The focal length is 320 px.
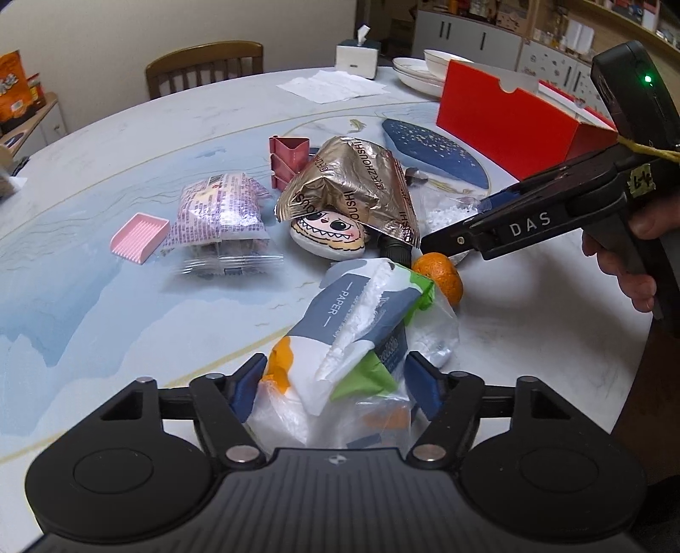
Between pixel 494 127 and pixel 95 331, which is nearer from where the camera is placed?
pixel 95 331

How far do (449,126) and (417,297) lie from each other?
36.6cm

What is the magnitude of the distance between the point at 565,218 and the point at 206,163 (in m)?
0.326

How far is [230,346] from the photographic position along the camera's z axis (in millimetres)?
175

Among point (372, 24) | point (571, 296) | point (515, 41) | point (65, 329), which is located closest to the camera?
point (65, 329)

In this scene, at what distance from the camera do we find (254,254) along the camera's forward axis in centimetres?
19.0

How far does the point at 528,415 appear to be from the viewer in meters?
0.067

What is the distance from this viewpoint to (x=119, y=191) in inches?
10.79

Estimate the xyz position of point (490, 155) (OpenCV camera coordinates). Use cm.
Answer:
(20.0, -16.6, 35.8)

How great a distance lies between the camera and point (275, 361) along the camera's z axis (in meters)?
0.123

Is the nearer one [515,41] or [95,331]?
[95,331]

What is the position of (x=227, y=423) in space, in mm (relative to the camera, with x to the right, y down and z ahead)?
(-27, 35, 71)

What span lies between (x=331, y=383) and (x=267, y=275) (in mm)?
116

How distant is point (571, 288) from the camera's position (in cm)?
22.3

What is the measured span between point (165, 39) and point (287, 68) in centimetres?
55.0

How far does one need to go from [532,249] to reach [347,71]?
53.6cm

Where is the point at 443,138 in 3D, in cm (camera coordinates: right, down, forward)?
(14.5, -19.8, 38.7)

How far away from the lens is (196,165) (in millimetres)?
304

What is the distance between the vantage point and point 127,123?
1.335ft

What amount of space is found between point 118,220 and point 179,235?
128 mm

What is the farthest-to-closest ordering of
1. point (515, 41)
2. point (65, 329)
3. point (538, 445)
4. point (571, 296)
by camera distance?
point (515, 41) > point (571, 296) > point (65, 329) > point (538, 445)

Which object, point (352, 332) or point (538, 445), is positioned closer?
point (538, 445)

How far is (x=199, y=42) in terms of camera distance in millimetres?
854
